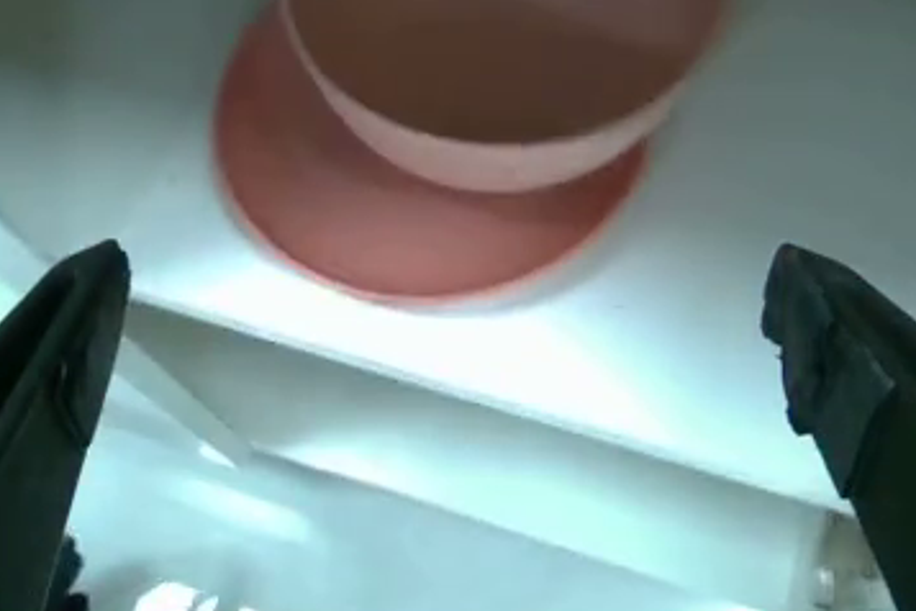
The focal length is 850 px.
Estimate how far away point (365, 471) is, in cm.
55.8
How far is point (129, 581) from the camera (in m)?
0.658
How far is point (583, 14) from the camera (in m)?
0.293
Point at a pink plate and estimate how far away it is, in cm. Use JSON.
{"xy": [406, 240], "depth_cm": 28.9}
